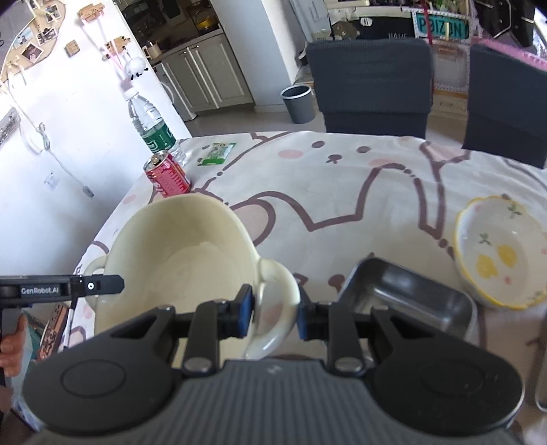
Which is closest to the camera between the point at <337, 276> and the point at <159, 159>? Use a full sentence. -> Between the point at <337, 276> and the point at <159, 159>, the one more in the foreground is the point at <337, 276>.
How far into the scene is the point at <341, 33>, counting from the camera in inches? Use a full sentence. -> In this image, the depth of the point at <341, 33> is roughly 53.9 inches.
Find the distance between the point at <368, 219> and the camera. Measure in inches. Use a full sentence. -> The depth of the point at <368, 219> is 12.8 inches.
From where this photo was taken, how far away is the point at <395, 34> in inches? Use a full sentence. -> Judging by eye, the point at <395, 34> is 46.2 inches from the camera.
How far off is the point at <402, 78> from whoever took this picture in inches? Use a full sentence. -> The image puts the point at <402, 78> at a depth of 23.0 inches.
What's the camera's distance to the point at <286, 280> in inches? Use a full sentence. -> Looking through the camera, the point at <286, 280> is about 5.0 inches away.
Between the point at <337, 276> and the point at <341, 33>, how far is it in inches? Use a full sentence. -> A string stretched from the point at <341, 33> to the point at <337, 276> would measure 74.2 inches.
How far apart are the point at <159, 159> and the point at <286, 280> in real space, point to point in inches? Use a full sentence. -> The straight-line distance between the point at <159, 159> and the point at <286, 280> is 16.5 inches.
